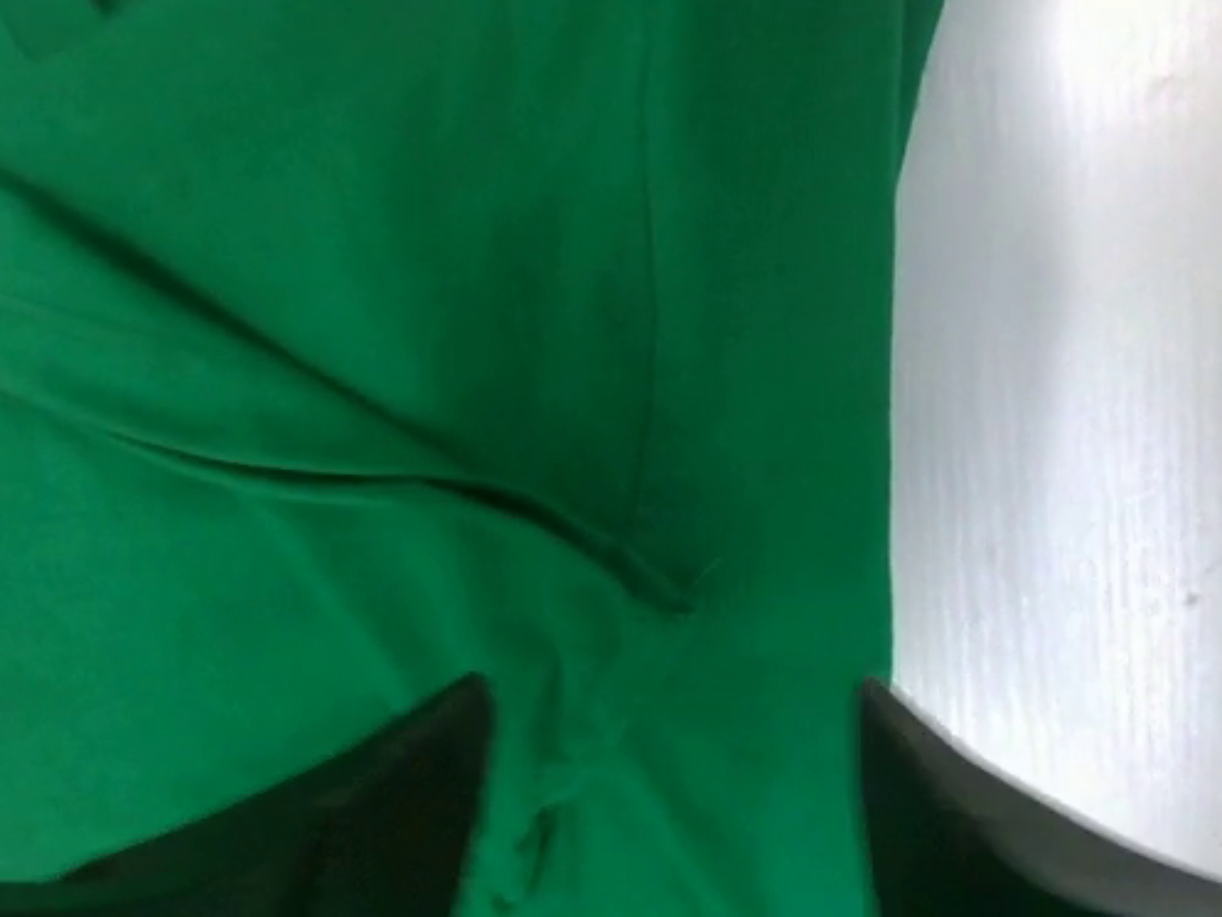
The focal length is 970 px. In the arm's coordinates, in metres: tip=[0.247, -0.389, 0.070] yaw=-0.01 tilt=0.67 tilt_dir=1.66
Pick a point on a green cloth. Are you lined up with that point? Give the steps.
Green cloth: at (392, 342)
Where the gripper would land if lowered straight down: (695, 615)
Gap right in the image: about -0.060 m
Gap up in the image: about 0.054 m
Image right, in the arm's axes = (cos(yaw), sin(yaw)) = (cos(-0.01), sin(-0.01)) = (1.000, -0.010)
Image up, in the arm's axes = (-sin(yaw), cos(yaw)) = (0.010, 1.000)
Move = gap right * image right + gap up * image up = -0.060 * (1.000, -0.010) + 0.054 * (0.010, 1.000) = (-0.059, 0.055) m
Target = tip + move = (0.247, -0.389) + (-0.059, 0.055) = (0.188, -0.334) m
Distance to move = sqrt((-0.059)^2 + 0.055^2) = 0.081 m
Lined up (within 0.02 m)? 0.081 >= 0.02, so no
